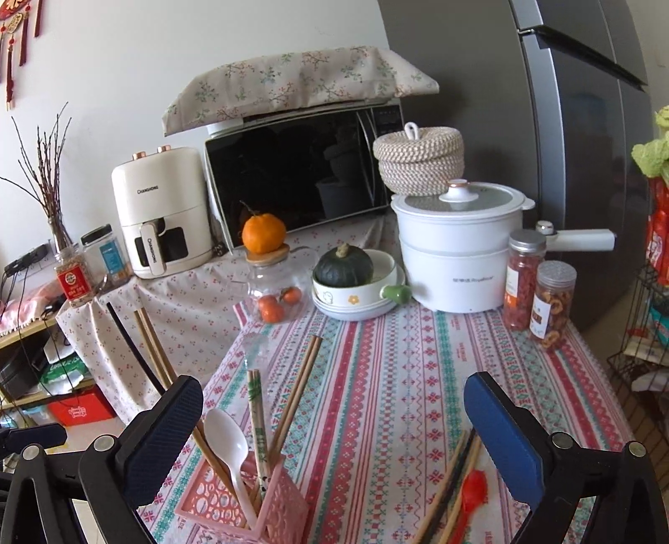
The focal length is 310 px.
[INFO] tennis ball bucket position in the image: Not in view.
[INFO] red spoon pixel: [470, 493]
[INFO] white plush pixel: Can't see any white plush.
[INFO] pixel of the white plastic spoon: [228, 439]
